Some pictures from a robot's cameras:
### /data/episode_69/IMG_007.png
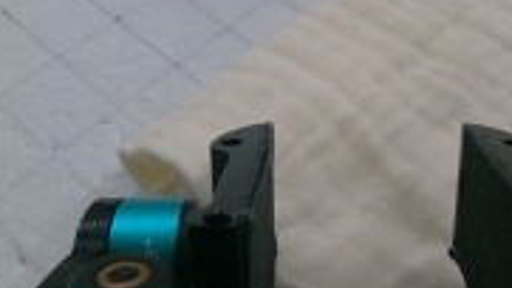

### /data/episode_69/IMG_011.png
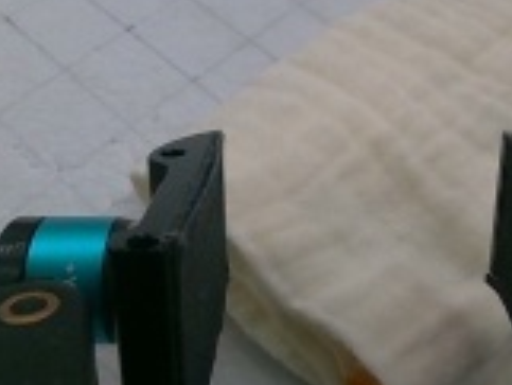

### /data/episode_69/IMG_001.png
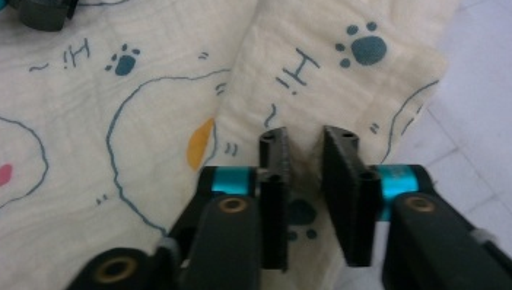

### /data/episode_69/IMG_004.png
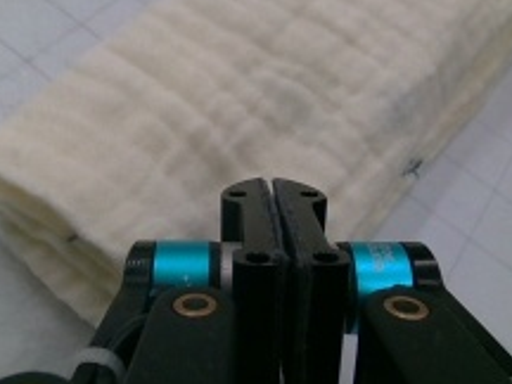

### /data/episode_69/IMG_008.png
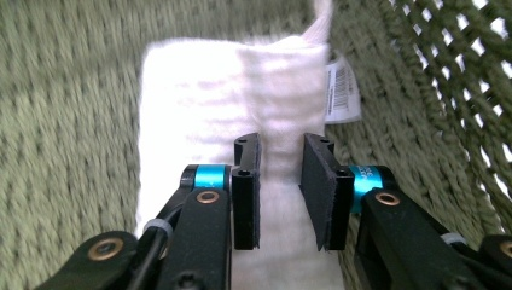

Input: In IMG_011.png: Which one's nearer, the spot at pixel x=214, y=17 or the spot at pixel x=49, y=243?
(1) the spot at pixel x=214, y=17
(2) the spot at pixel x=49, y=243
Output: (2)
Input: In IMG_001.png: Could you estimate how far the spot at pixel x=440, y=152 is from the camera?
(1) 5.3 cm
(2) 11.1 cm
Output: (2)
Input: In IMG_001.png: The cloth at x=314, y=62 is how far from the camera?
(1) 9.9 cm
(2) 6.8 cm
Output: (1)
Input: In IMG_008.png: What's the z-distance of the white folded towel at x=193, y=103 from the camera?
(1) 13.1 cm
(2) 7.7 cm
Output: (1)
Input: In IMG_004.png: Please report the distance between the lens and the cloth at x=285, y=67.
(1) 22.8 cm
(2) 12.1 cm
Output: (2)
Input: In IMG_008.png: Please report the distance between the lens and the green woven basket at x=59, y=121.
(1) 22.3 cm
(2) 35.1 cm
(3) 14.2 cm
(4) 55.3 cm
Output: (3)
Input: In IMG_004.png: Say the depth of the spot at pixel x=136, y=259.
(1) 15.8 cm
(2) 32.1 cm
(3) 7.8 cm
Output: (3)
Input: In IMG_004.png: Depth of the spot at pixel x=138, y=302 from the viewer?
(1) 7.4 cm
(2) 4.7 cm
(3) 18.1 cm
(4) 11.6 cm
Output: (1)
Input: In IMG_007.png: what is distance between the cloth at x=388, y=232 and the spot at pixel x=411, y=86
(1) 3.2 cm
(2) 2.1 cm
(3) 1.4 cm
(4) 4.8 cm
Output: (4)
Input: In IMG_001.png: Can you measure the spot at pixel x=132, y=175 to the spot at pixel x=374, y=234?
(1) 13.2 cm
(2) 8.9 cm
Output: (2)
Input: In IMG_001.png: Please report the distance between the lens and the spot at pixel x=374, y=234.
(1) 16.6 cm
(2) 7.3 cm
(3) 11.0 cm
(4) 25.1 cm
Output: (2)
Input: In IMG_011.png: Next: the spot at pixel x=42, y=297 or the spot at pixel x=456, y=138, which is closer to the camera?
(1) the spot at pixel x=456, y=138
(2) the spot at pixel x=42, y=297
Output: (2)
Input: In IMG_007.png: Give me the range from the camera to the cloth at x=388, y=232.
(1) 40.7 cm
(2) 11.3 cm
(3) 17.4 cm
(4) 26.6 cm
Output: (2)
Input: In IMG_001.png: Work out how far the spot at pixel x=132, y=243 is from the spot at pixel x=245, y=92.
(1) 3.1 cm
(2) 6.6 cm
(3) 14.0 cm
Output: (2)
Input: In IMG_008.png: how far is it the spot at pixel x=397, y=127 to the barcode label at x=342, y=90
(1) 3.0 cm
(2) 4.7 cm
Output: (1)
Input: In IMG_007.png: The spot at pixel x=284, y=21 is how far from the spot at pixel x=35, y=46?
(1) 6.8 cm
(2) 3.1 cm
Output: (1)
